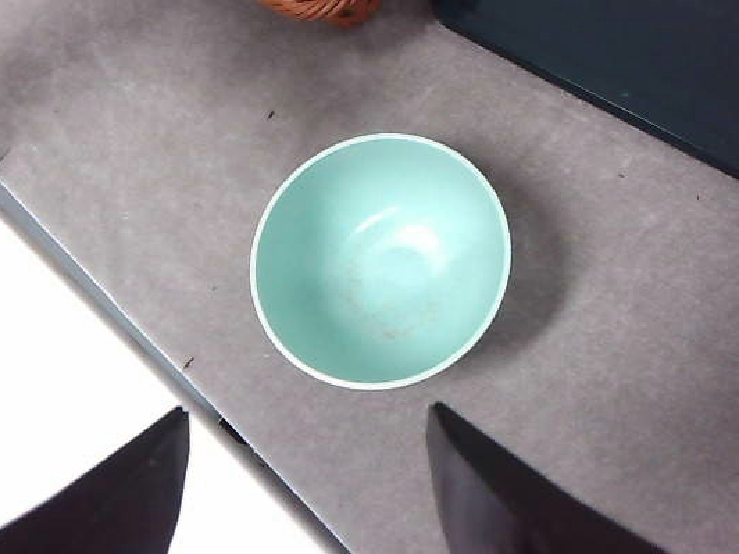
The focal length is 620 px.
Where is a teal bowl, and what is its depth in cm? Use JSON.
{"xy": [382, 246], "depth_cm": 33.7}
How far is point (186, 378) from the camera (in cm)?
36.3
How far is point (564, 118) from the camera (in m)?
0.32
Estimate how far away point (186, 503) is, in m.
0.34
